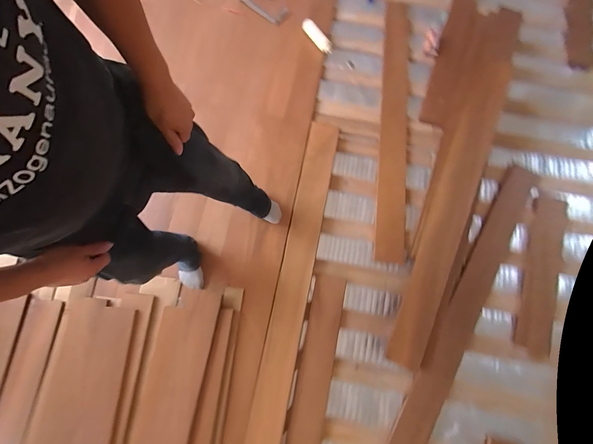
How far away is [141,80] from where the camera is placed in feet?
1.626

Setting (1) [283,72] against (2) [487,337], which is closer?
(2) [487,337]

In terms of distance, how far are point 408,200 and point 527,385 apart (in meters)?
0.968

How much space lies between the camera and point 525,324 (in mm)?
1309

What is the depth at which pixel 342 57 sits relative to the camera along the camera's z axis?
1746mm

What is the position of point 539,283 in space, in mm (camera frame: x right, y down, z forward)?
(1148, 294, 1373)

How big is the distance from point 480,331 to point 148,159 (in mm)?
1529

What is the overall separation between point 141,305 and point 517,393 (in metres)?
1.717

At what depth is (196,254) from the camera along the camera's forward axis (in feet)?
4.372

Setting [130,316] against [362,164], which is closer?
[130,316]

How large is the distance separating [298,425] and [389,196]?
1.138m

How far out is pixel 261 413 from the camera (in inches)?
50.05

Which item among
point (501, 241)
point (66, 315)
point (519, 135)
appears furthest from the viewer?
point (519, 135)

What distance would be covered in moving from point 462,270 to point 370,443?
0.892m

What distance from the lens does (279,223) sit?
1420mm

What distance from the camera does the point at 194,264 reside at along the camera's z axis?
1315 millimetres

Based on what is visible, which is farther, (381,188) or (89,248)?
(381,188)

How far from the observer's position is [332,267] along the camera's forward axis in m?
1.391

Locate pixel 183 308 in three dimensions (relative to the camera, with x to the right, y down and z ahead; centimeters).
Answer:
(-51.3, 39.4, 132.0)

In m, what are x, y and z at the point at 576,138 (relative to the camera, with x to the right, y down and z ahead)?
(1.578, -0.472, 1.635)

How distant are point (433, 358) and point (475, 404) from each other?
0.829 ft

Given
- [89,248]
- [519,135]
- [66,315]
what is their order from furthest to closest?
[519,135], [66,315], [89,248]

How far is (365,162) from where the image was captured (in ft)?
5.119
